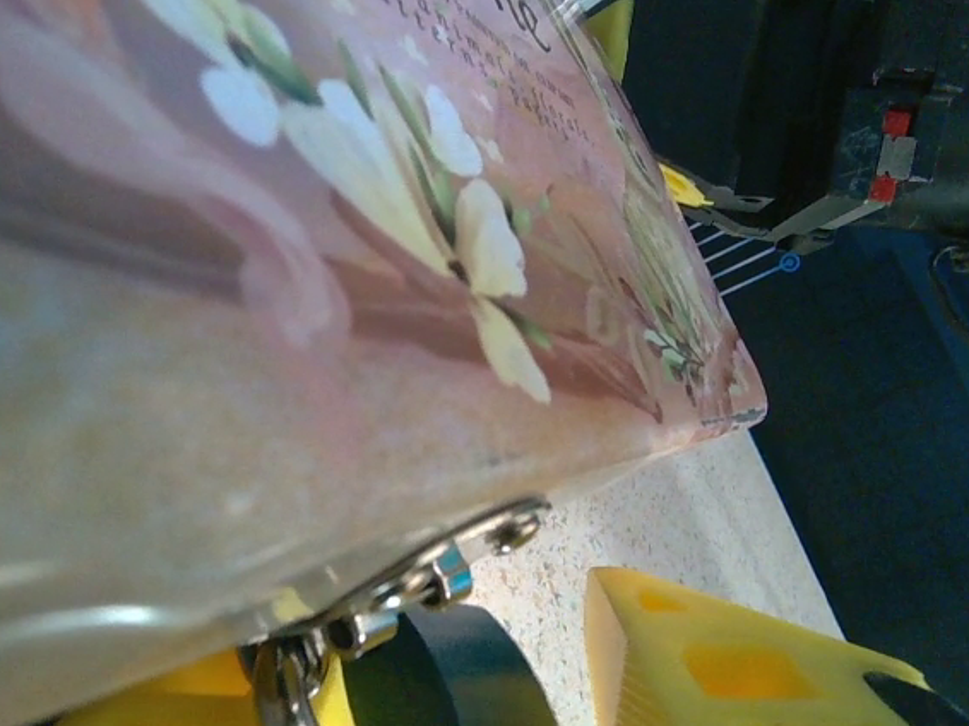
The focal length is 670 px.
the padlock near (x=297, y=702) lateral side = Left.
